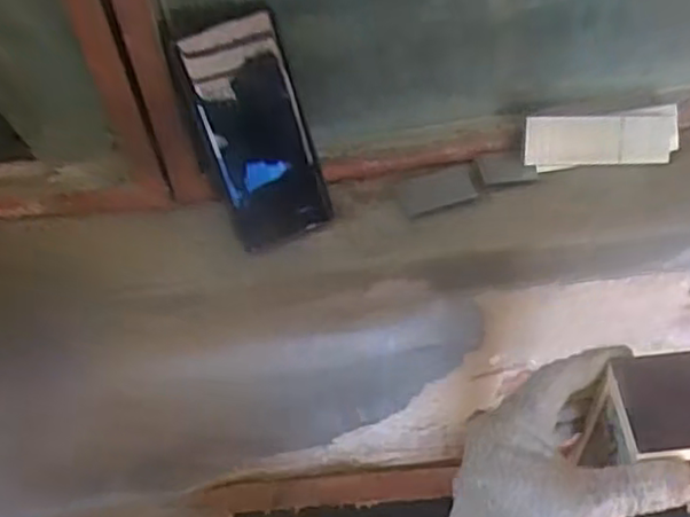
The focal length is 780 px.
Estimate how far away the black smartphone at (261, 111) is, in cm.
56.0
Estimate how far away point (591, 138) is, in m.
0.61
